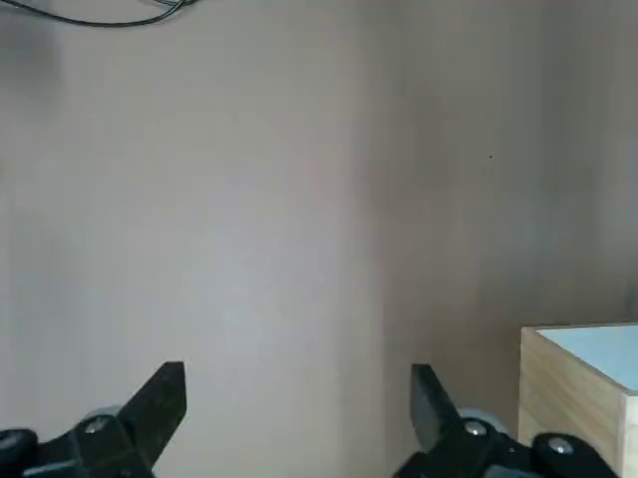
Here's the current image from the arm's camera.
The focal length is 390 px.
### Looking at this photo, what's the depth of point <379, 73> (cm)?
54.3 centimetres

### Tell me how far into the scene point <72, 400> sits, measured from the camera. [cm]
61.5 centimetres

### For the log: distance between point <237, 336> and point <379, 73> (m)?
0.441 metres

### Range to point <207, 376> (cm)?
60.8 centimetres

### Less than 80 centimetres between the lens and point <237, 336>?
yes

